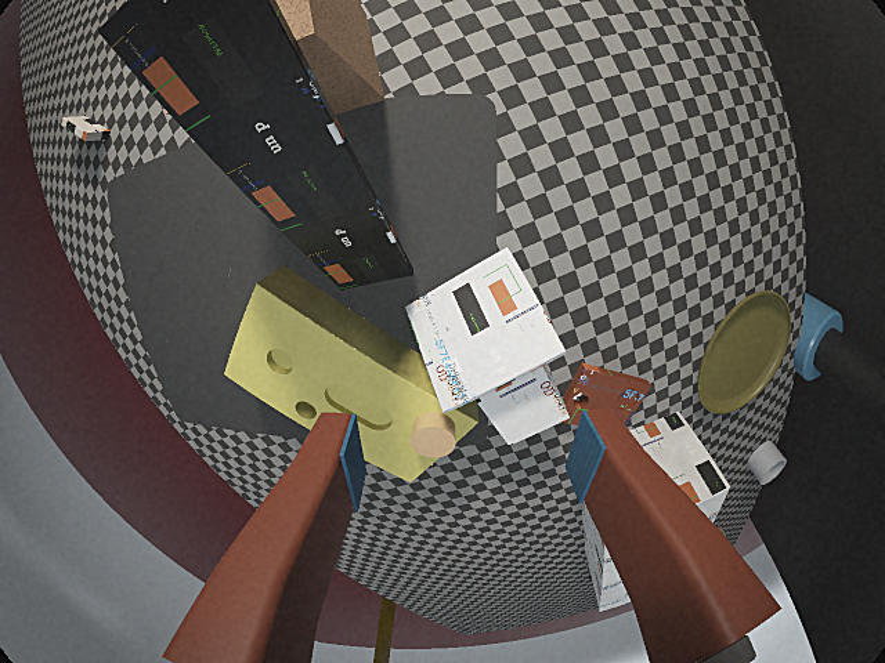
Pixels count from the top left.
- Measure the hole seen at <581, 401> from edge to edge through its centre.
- 1.3 cm
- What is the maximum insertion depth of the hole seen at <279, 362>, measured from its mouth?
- 0.8 cm
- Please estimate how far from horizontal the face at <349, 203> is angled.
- 46°
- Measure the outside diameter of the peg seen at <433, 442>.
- 2.9 cm
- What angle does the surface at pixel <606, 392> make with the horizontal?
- 0°
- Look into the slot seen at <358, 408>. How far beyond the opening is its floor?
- 0.6 cm
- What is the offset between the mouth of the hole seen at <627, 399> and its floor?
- 0.3 cm
